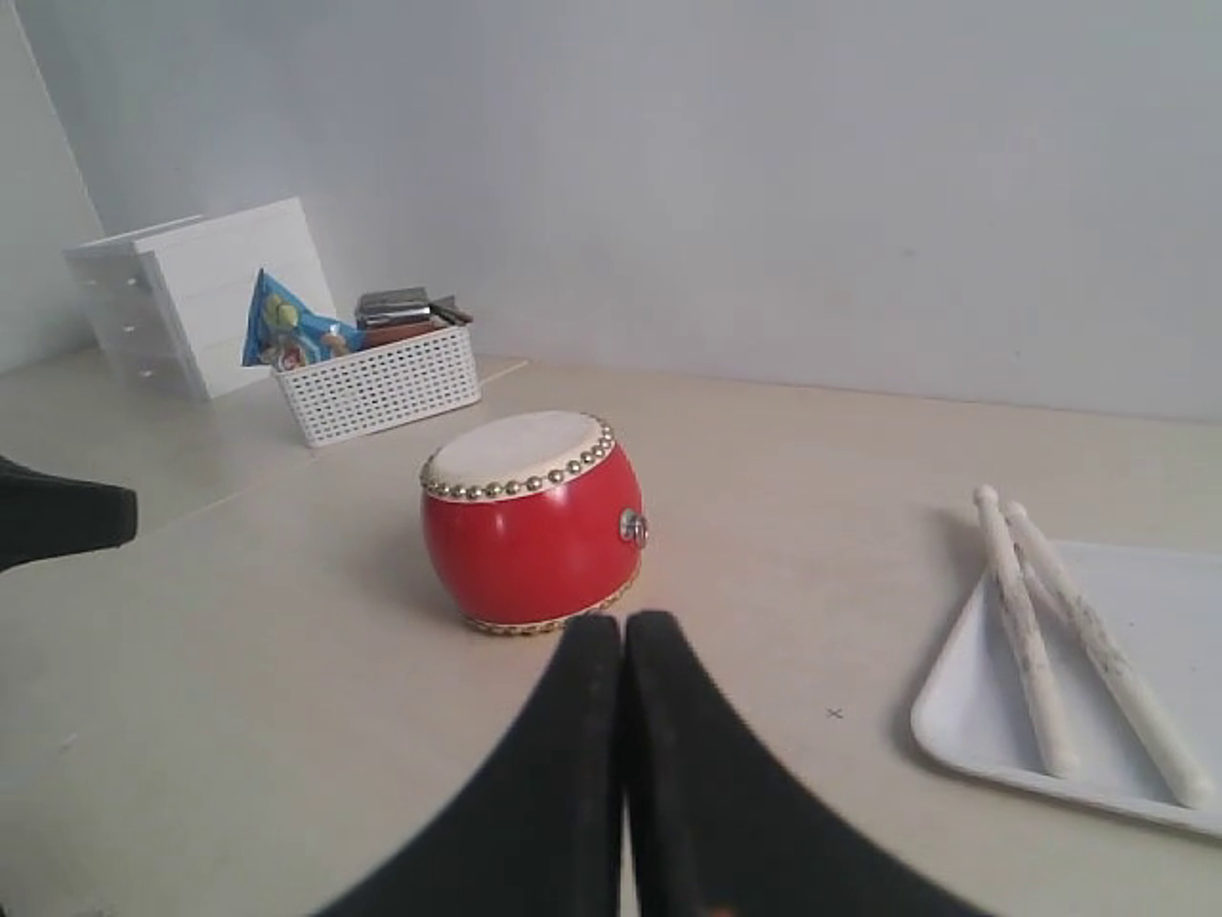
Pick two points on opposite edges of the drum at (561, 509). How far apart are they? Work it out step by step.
Physical span: about 13.7 cm
Edges: (432, 560), (636, 480)
Span in the image = sqrt((636 - 432)^2 + (560 - 480)^2) = 219 px
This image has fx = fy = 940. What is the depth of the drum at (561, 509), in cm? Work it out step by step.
Distance = focal length * physical span / span in the image = 940 * 13.7 / 219 = 58.8 cm
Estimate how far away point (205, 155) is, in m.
1.620
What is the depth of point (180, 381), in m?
1.463
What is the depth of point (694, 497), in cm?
71.5
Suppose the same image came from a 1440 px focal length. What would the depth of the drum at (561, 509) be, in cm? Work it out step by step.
Distance = focal length * physical span / span in the image = 1440 * 13.7 / 219 = 90.1 cm
